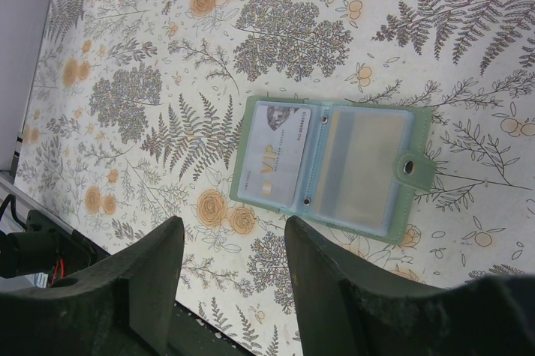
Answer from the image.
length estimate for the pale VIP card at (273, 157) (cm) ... 9.1
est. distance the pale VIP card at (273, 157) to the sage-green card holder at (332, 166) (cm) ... 5.5
